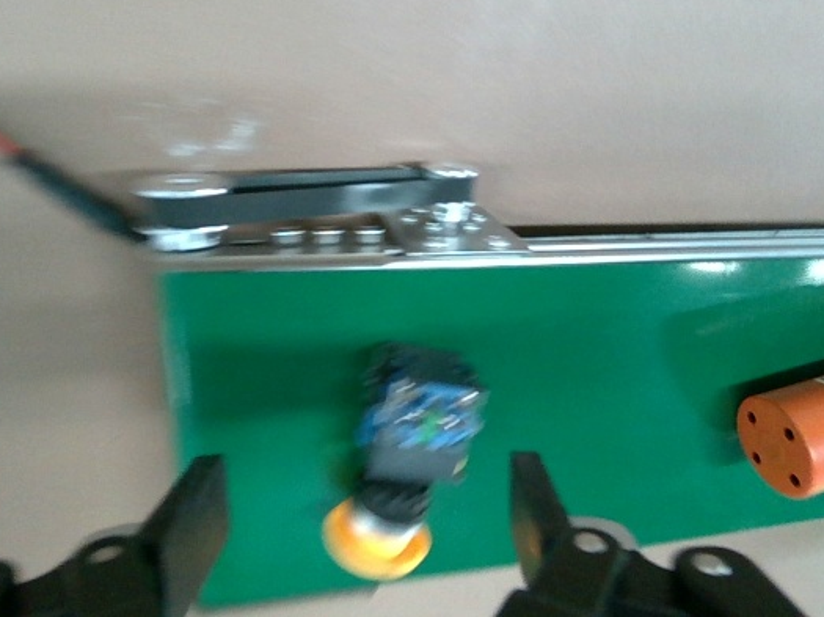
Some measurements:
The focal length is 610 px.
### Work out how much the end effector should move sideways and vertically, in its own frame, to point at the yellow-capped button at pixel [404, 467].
You'd move 0.9 cm right and 2.2 cm down.

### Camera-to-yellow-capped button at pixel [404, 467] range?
21.9 cm.

